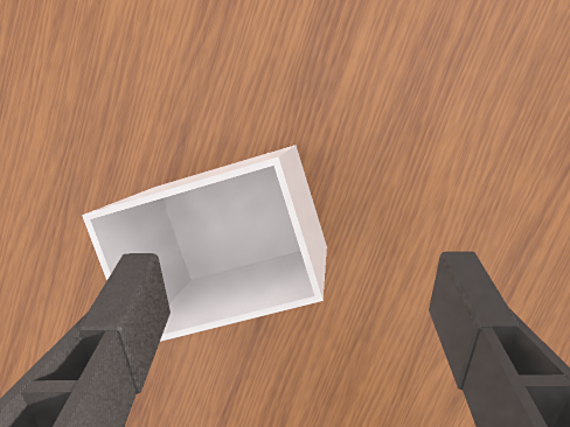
[request] Give the horizontal offset in the image from the fingertips to the spot at pixel x=408, y=146. Reply in plain English.
[reply] 0.067 m right, more or less.
[request] Which way and how far, horizontally and vertically, to line the fingers up with the spot at pixel x=433, y=380? Reply in plain English.
[reply] Translate 0.089 m right and 0.176 m down.
[request] what's the forward distance to the bin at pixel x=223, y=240 from the fingertips along the gripper's pointing direction
Reply in plain English.
[reply] Around 0.134 m to go.
[request] How far away from the viewer does the spot at pixel x=408, y=146 sit? Reply in plain English.
[reply] About 0.245 m.
